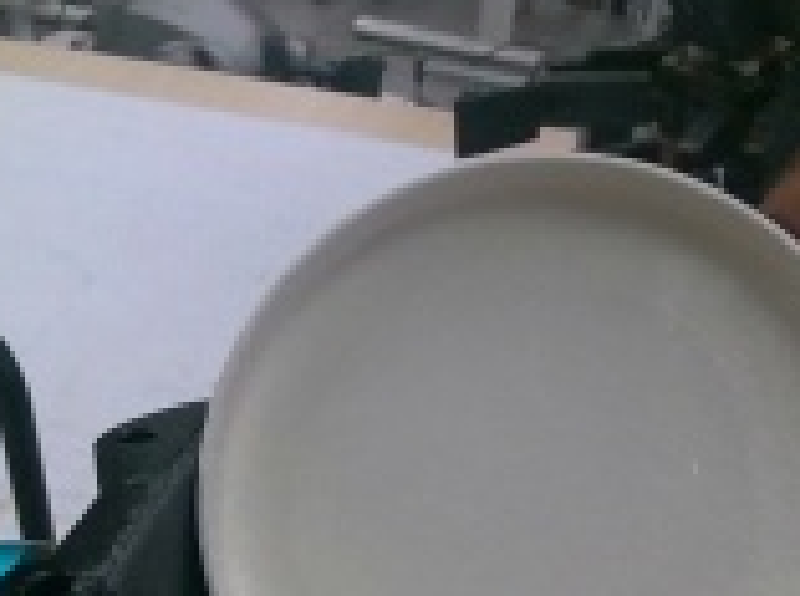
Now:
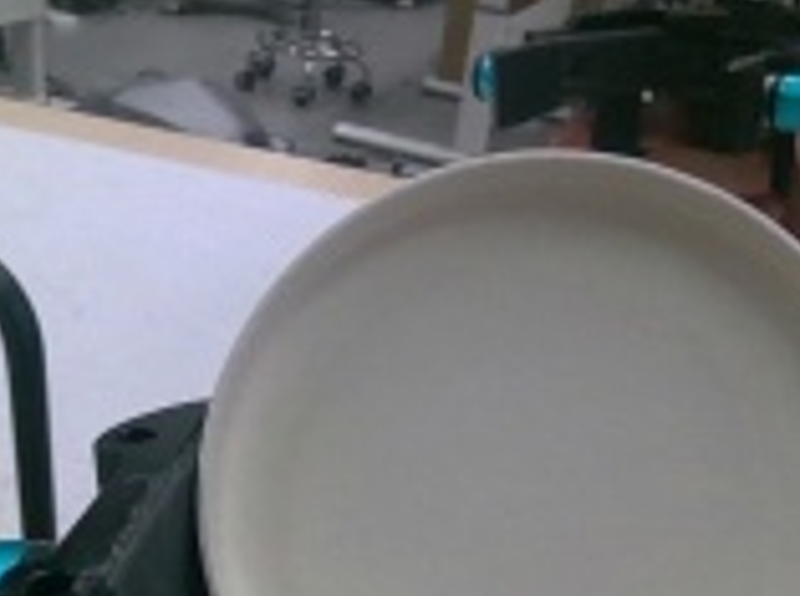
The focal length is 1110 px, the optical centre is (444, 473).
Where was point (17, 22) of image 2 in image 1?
out of view
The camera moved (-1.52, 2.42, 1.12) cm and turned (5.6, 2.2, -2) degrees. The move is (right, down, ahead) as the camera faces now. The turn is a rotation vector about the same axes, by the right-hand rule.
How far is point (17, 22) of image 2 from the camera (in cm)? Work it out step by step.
In image 1: out of view, so can't triangulate
Depth: about 257.4 cm
